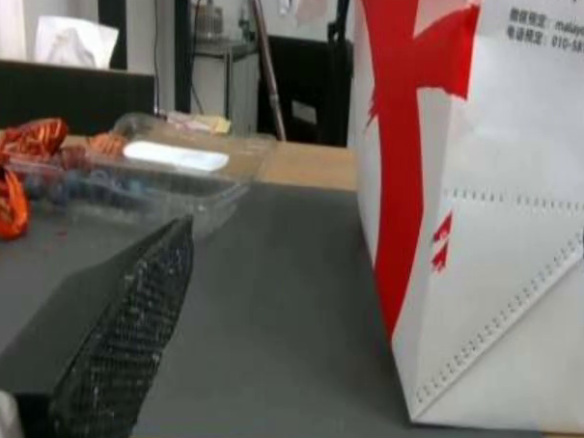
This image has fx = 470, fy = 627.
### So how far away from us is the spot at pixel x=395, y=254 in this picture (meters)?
It's 0.263 meters away.

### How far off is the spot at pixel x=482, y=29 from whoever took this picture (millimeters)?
Approximately 193 millimeters.

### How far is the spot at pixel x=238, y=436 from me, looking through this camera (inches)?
I'd say 9.3 inches.

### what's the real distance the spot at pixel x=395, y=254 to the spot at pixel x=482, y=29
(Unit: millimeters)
I'd say 107 millimeters.

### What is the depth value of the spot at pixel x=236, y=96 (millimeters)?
Roughly 2075 millimeters.

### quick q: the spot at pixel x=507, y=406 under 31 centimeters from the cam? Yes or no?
yes

